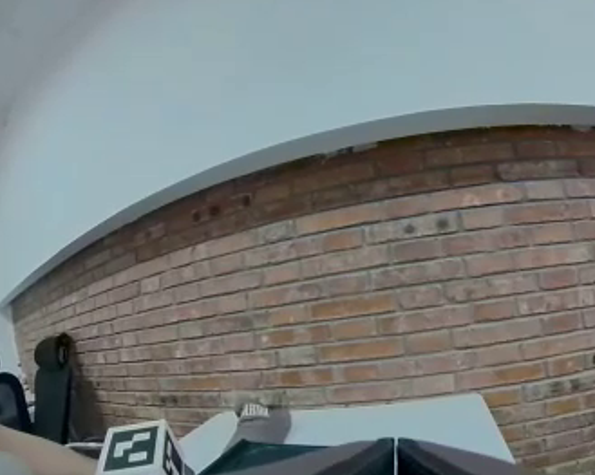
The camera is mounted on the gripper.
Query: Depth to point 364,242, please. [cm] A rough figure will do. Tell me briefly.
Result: The estimated depth of point 364,242 from the camera is 69 cm.
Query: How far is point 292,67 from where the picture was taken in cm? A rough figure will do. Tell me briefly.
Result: The estimated depth of point 292,67 from the camera is 70 cm.
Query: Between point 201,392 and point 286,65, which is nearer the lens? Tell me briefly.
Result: Comparing point 286,65 with point 201,392, the nearer to the camera is point 286,65.
